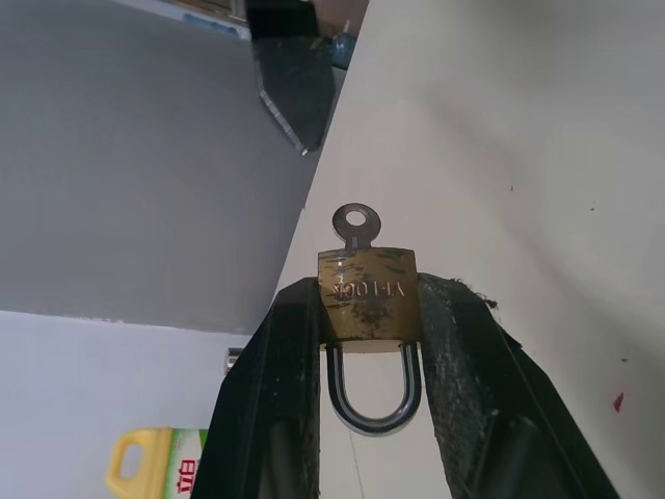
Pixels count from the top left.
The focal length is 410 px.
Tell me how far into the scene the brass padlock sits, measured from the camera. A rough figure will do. Maybe 4 inches.
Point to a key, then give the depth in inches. (x=353, y=224), 4 inches
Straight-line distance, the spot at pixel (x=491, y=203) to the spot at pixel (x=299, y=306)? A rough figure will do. About 7 inches apart.
